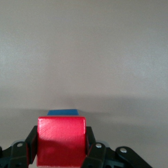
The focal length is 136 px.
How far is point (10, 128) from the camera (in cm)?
23.7
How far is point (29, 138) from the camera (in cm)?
12.9
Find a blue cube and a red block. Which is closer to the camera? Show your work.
Blue cube: pixel (62, 112), depth ~ 23.0 cm
Red block: pixel (61, 140), depth ~ 14.0 cm
Comparison: 14.0 < 23.0
Closer to the camera: red block
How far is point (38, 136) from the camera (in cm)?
13.9
